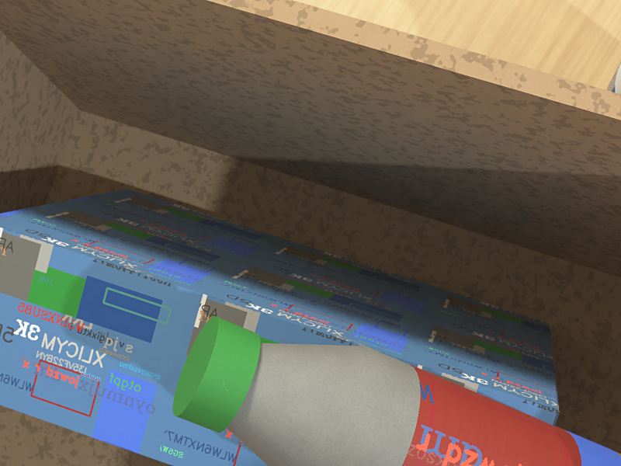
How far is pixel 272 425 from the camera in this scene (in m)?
0.325

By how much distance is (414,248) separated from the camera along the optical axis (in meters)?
0.535

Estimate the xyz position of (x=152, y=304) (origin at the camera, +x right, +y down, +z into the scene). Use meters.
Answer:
(-0.051, 0.023, 0.380)

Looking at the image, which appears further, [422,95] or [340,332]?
[340,332]

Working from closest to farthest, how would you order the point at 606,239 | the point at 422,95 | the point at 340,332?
the point at 422,95 → the point at 340,332 → the point at 606,239

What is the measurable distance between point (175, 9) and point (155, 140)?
0.677 feet

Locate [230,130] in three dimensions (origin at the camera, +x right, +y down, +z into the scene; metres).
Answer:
(-0.033, -0.043, 0.493)

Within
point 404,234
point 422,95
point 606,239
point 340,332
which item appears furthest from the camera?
point 404,234

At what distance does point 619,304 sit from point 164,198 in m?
0.211

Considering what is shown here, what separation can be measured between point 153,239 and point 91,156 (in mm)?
132

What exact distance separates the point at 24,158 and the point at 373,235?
15.8 cm

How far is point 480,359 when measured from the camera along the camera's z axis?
398 mm

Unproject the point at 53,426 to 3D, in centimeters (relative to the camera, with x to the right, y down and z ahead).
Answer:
(-11.6, 8.8, 53.5)

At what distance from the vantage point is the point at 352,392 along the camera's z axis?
326 millimetres

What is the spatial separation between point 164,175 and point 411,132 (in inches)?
7.18

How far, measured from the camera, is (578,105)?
1.046 ft

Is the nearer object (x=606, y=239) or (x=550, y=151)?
(x=550, y=151)

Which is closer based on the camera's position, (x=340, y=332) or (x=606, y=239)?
(x=340, y=332)

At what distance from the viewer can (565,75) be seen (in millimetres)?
546

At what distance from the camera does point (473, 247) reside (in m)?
0.533

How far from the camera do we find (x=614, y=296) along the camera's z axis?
523 millimetres

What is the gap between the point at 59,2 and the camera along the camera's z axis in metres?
0.388

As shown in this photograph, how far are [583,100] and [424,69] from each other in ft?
0.146
